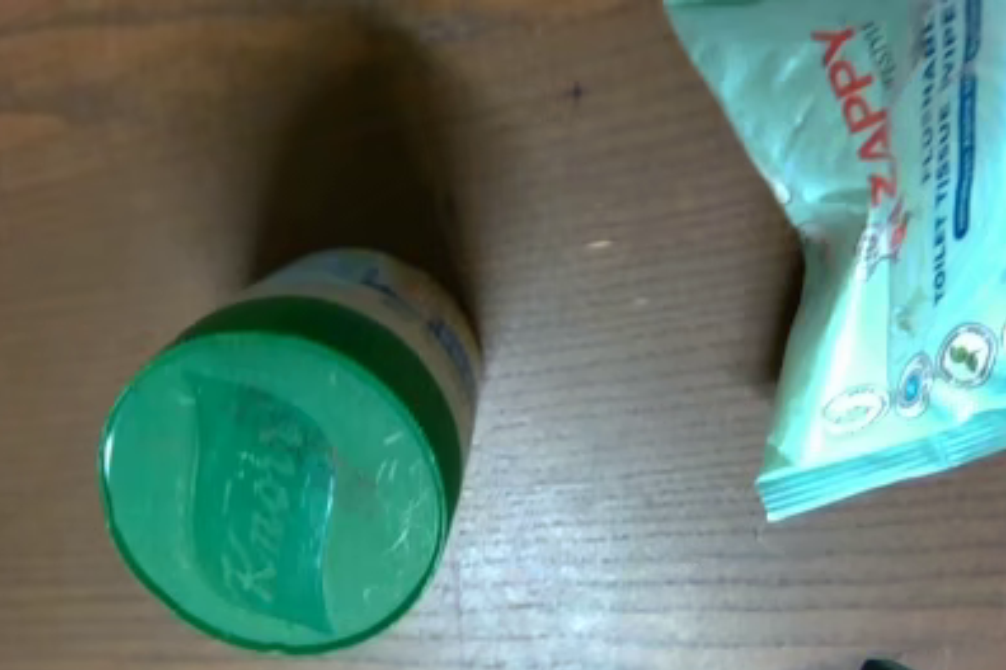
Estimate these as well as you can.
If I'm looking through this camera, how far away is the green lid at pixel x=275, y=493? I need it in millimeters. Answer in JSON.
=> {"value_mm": 145}
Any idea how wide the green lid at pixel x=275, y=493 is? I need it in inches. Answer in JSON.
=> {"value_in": 2.5}
